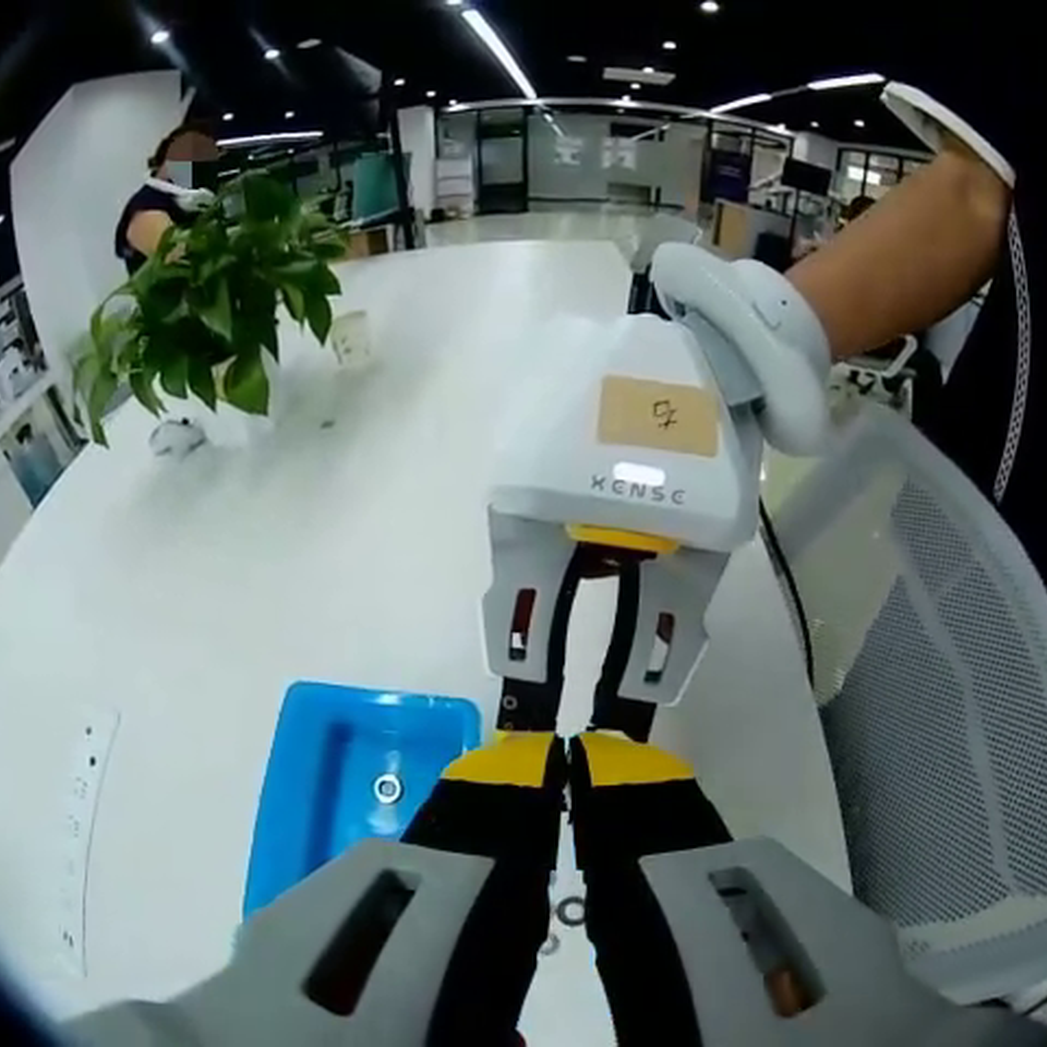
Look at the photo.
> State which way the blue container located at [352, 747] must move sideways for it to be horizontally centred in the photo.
Right
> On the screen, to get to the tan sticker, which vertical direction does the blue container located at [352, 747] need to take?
Up
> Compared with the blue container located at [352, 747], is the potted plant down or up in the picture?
Up
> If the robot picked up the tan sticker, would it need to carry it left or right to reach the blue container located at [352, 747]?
Left
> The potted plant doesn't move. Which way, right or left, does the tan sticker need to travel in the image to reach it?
Left
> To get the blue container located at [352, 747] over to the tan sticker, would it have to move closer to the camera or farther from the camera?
Closer
